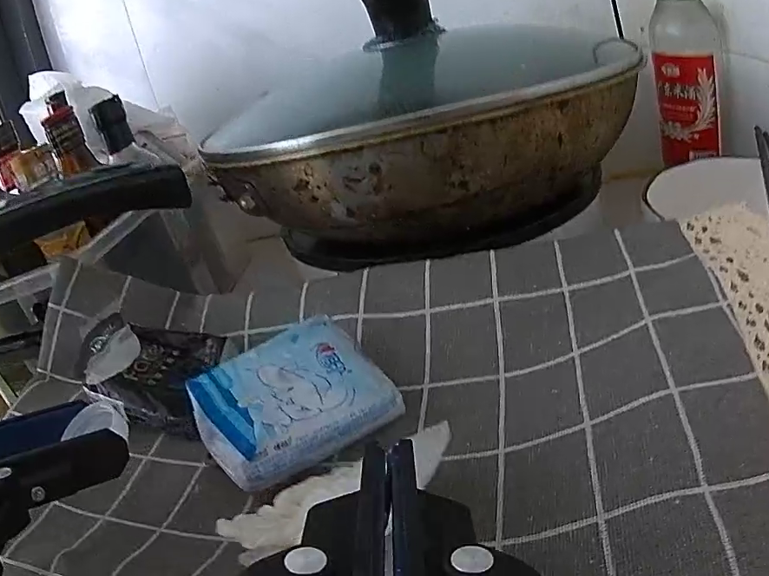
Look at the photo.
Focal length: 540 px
Question: how far is the tissue pack from the camera along each axis (x right, y down, z forward)? give three numbers in centimeters.
Answer: (-3.5, 3.8, 19.6)

Question: Relative to the camera, what is the 3D location of the lid? Give three values in centimeters along the axes x right, y down, z forward.
Answer: (-10.7, 3.9, 17.5)

